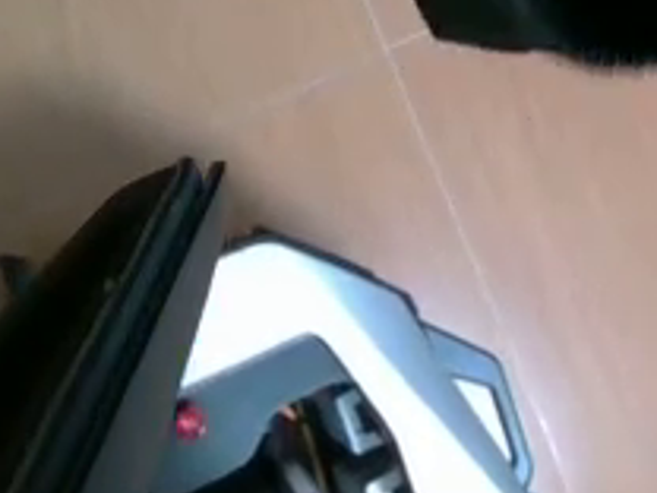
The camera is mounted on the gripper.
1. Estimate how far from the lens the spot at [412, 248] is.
It's roughly 1247 mm from the lens.
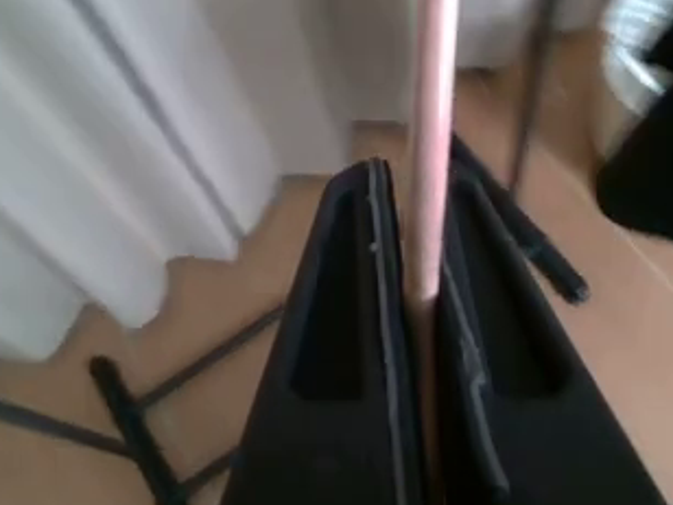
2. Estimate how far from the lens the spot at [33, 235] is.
It's roughly 916 mm from the lens.
